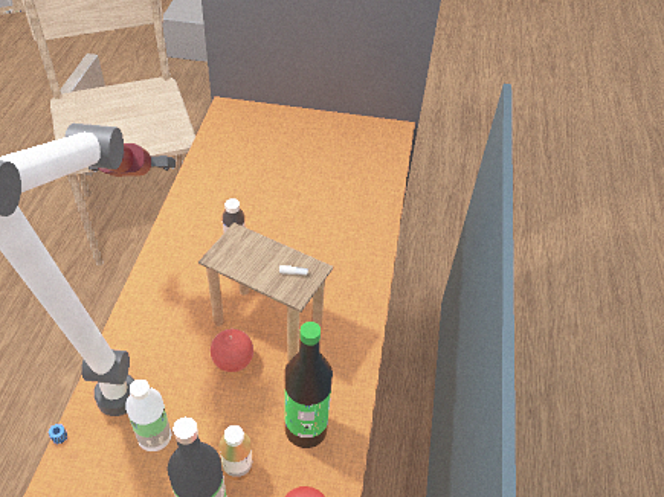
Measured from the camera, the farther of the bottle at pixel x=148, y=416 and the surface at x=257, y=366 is the surface at x=257, y=366.
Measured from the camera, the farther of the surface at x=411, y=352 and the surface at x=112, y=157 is the surface at x=411, y=352.
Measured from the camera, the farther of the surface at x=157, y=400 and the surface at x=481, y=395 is the surface at x=481, y=395.
